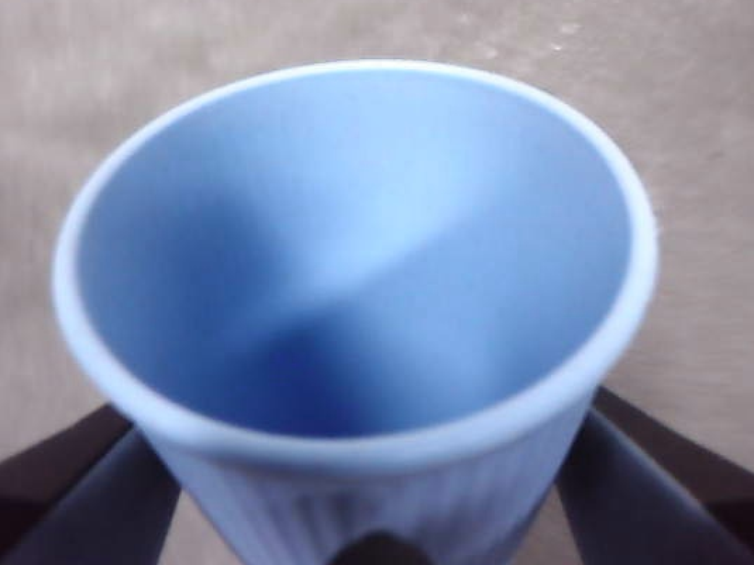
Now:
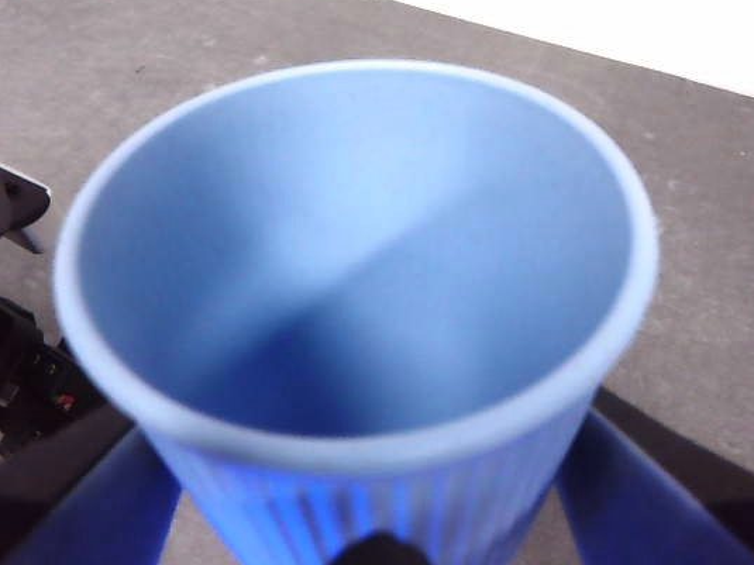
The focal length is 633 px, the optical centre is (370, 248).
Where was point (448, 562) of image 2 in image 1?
moved
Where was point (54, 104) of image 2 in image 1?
out of view
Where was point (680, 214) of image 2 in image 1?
out of view
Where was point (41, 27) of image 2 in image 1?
out of view
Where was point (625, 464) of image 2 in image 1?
on the gripper
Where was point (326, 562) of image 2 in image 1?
moved
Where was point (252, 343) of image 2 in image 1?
moved
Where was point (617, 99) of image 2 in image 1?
out of view
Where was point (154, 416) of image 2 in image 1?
on the gripper
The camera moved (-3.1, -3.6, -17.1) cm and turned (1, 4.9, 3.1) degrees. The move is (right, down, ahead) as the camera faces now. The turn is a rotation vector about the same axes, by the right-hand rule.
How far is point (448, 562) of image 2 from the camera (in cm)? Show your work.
Match in image 1: it moved, so can't triangulate
Estimated depth ≈ 8.1 cm
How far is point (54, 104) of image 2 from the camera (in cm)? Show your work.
Match in image 1: out of view, so can't triangulate
Estimated depth ≈ 59.2 cm
